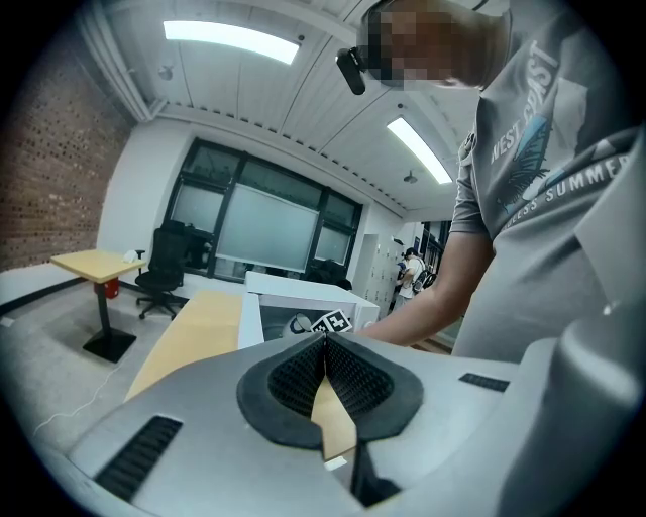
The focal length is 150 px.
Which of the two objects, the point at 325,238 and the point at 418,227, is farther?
the point at 418,227

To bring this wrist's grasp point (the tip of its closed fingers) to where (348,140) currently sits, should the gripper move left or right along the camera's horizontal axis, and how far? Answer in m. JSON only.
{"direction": "right", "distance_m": 0.342}

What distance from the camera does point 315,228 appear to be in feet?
9.878

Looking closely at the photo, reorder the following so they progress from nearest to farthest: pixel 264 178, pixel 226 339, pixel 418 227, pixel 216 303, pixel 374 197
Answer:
1. pixel 226 339
2. pixel 216 303
3. pixel 264 178
4. pixel 374 197
5. pixel 418 227

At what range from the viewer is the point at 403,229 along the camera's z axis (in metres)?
3.787

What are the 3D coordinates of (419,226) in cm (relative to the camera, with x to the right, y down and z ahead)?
(284.5, -99.1, 413.3)

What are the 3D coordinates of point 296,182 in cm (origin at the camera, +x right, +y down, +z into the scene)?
(-55.9, -150.6, 276.2)

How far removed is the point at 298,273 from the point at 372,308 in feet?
8.371

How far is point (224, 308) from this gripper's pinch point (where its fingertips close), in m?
0.837

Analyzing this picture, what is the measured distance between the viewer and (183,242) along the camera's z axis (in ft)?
5.310

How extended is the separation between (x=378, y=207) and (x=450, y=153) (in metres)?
1.923

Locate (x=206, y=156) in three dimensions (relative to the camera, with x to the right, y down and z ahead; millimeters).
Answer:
(-2011, -1760, 1908)

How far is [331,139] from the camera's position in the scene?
1971mm

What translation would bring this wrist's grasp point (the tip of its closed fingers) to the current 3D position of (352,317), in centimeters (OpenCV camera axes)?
(9.0, 15.2, 40.6)

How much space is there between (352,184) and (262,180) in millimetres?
1696

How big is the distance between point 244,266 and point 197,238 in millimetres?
917

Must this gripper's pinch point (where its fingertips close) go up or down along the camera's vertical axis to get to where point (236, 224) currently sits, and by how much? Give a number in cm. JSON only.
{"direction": "up", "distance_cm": 64.1}

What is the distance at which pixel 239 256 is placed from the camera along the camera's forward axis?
2424mm

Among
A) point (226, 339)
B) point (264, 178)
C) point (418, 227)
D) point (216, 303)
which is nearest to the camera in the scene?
point (226, 339)

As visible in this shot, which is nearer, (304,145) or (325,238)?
(304,145)

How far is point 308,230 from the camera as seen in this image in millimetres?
2967

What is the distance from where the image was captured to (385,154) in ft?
6.531

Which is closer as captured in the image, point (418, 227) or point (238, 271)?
point (238, 271)

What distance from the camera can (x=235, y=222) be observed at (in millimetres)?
2321

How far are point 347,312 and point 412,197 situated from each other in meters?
3.405

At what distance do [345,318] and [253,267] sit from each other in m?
2.556

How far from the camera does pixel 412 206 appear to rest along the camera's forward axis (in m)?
3.324
